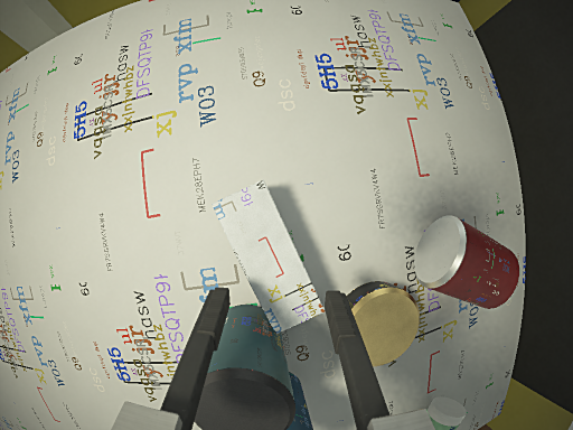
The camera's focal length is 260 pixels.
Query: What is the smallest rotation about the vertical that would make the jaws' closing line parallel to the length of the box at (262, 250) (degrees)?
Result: 63
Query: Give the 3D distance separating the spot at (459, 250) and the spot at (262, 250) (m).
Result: 0.17
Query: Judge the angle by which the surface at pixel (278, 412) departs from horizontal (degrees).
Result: 0
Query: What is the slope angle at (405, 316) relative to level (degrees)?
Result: 0
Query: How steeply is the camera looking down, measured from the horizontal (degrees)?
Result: 85
